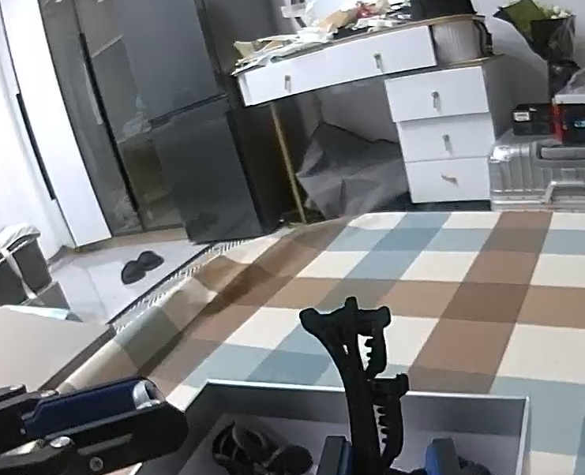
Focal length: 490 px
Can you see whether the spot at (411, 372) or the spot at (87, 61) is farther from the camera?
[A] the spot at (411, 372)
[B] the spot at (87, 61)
B
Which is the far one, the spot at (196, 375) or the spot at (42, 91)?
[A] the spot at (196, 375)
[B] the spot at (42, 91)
B
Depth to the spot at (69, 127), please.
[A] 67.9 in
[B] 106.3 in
B
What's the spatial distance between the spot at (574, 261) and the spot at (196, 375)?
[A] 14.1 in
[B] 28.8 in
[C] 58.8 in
A
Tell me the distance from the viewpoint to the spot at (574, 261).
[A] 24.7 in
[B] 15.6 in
B
